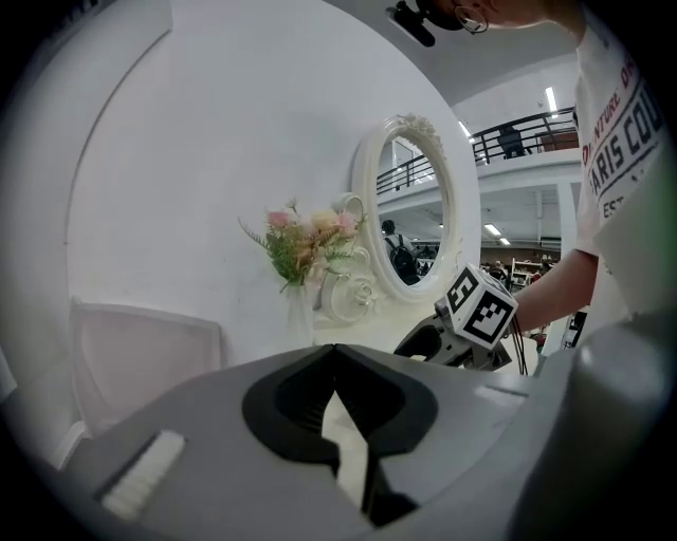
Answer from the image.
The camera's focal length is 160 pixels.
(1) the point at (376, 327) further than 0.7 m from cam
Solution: no
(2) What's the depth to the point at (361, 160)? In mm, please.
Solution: roughly 371 mm
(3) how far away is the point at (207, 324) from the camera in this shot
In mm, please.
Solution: roughly 264 mm
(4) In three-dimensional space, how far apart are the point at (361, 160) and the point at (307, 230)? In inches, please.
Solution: roughly 11.5 in
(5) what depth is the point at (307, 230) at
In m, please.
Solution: roughly 0.229 m
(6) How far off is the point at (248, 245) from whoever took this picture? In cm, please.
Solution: roughly 30.7 cm
